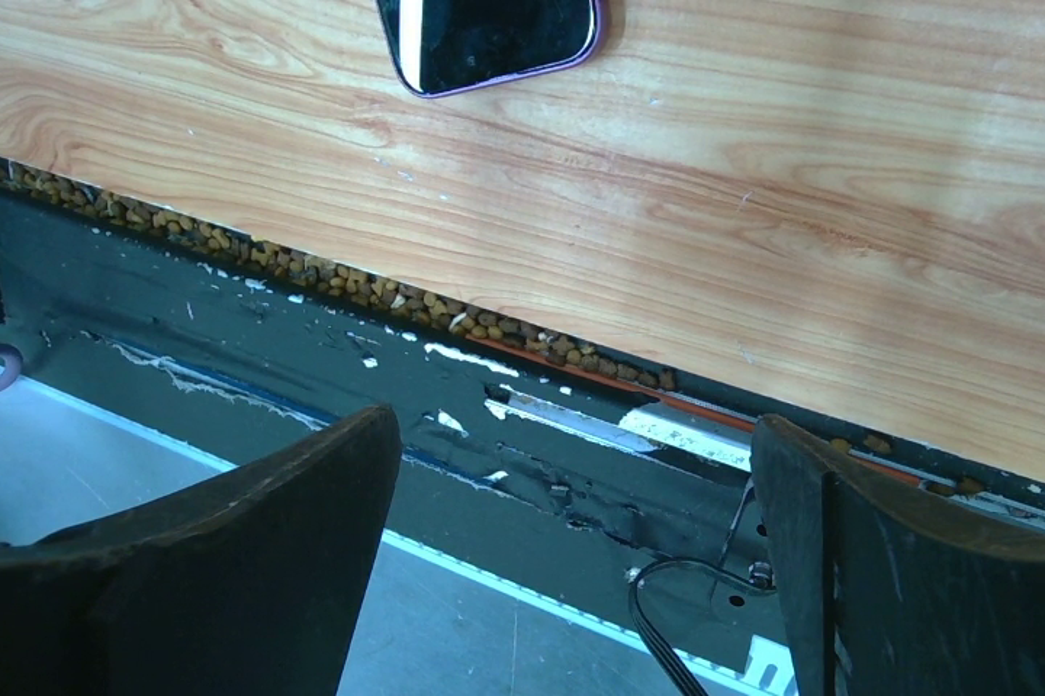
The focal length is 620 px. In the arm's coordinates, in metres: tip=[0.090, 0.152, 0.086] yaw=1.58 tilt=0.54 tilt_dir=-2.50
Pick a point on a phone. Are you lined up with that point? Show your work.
Phone: at (469, 44)
Where the gripper would land: (655, 306)
Error right in the image ≈ -0.056 m
Error up in the image ≈ 0.082 m
Image right, in the arm's axes = (cos(yaw), sin(yaw)) = (cos(1.58), sin(1.58)) = (-0.009, 1.000)
Image up, in the arm's axes = (-sin(yaw), cos(yaw)) = (-1.000, -0.009)
Move = error right × image right + error up × image up = -0.056 × (-0.009, 1.000) + 0.082 × (-1.000, -0.009) = (-0.081, -0.057) m
Target = tip + move = (0.090, 0.152) + (-0.081, -0.057) = (0.009, 0.095) m
Distance to move = √((-0.081)² + (-0.057)²) = 0.099 m
Lined up (within 0.02 m)? 0.099 ≥ 0.02, so no
